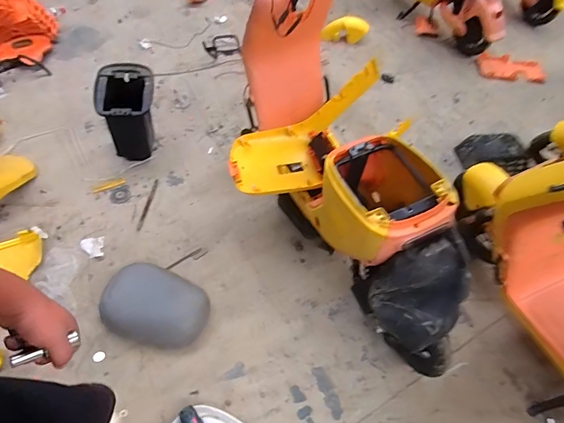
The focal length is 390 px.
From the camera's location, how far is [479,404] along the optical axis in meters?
1.299

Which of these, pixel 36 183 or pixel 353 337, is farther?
pixel 36 183

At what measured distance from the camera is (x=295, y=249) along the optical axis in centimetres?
162.3

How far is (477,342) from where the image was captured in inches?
56.75

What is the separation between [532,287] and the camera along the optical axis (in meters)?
1.313

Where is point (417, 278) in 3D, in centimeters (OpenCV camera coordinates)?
(33.5, 16.5, 96.2)

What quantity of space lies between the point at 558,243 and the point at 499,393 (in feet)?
1.792

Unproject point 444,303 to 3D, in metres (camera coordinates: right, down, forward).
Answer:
(0.417, 0.237, 1.001)

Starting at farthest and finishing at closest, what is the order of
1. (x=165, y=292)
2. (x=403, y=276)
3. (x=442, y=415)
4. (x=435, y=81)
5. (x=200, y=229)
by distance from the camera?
1. (x=435, y=81)
2. (x=200, y=229)
3. (x=165, y=292)
4. (x=442, y=415)
5. (x=403, y=276)

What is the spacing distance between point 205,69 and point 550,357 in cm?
215.0

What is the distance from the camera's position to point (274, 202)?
172.5 centimetres

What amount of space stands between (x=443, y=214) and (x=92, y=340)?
4.007 feet

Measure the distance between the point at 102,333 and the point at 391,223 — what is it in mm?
1081

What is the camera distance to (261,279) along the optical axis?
60.56 inches

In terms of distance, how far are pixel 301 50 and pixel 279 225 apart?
706mm

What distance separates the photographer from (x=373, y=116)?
2158mm

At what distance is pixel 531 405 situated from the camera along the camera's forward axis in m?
1.289

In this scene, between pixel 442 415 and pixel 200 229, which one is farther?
pixel 200 229

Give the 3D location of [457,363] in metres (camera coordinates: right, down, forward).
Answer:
(0.627, 0.541, 1.387)

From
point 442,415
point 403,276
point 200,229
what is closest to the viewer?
point 403,276

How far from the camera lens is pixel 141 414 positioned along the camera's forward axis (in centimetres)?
122.9

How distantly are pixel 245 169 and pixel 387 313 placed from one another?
77.4 centimetres

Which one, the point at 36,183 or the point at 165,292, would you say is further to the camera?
the point at 36,183
